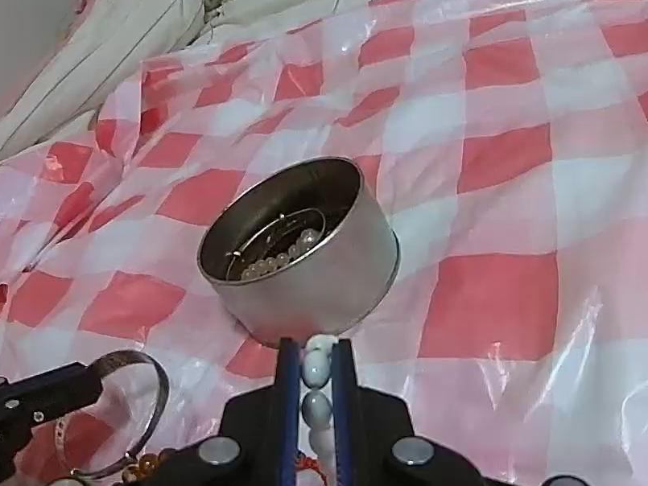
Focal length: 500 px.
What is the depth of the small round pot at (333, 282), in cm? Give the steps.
Physical size ≈ 9.0 cm
Edge pixels: (227, 307), (378, 206)
Apparent size = √((378 - 227)² + (307 - 206)²) = 182 px
Distance = focal length · physical size / apparent size = 500 · 9.0 / 182 = 24.7 cm
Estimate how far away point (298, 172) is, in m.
0.293
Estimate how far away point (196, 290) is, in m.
0.308
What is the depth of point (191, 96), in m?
0.586
